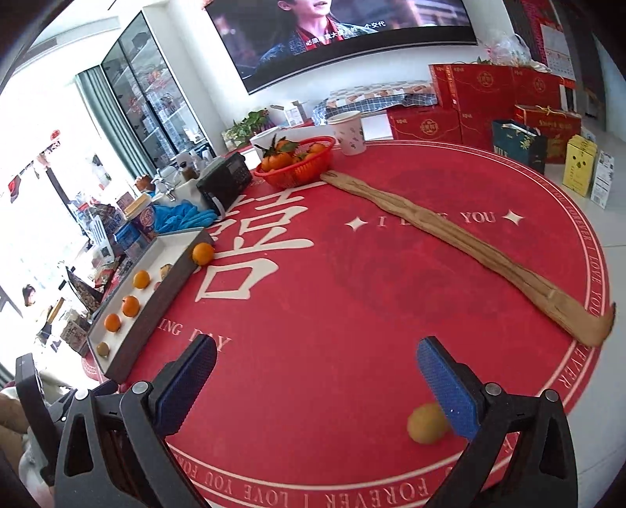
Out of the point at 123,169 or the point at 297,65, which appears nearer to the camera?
the point at 297,65

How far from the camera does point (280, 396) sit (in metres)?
0.17

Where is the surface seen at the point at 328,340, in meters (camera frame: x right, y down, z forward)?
(0.011, 0.060, 0.191)

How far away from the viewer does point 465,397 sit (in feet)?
0.20

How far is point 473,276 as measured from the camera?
0.18 meters

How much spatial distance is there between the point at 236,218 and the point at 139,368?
12.35 inches

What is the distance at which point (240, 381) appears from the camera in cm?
19.0

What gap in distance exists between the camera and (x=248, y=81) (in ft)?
4.89

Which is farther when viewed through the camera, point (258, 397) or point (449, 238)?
point (449, 238)

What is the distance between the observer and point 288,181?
408 mm

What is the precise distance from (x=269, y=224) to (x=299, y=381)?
25.6 cm

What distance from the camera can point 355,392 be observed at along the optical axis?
15.3 cm

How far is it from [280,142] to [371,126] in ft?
4.19

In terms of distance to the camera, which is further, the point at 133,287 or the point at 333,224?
the point at 133,287

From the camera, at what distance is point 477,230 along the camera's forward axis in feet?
0.69

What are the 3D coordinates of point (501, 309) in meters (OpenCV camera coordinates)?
(0.147, 0.033, 0.147)

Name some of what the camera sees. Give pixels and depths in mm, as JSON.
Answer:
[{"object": "paper cup", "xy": [350, 131], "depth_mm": 418}, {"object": "long wooden strip", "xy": [450, 242], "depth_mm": 209}, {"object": "small yellow fruit", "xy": [425, 428], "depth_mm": 102}]

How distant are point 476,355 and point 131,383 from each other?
0.39 metres
